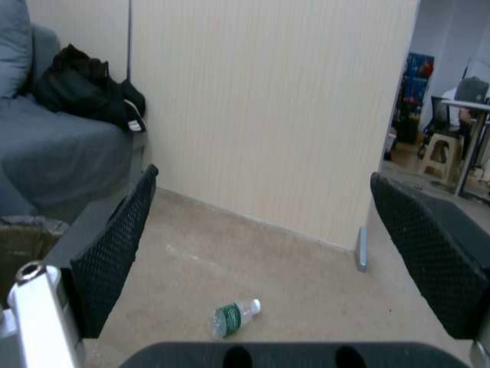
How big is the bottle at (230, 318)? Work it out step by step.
Real size ≈ 15.7 cm
Opposite edges: (211, 327), (260, 306)
Size in the image = √((260 − 211)² + (327 − 306)²) = 53 px
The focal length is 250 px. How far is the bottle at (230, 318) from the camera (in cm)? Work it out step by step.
Distance from the camera = focal length × real size ÷ size in the image = 250 × 15.7 ÷ 53 = 74.1 cm
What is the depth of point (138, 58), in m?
1.27
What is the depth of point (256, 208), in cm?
129.2
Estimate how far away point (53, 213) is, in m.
0.85
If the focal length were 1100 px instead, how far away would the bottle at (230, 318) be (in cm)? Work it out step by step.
Distance from the camera = focal length × real size ÷ size in the image = 1100 × 15.7 ÷ 53 = 325.8 cm
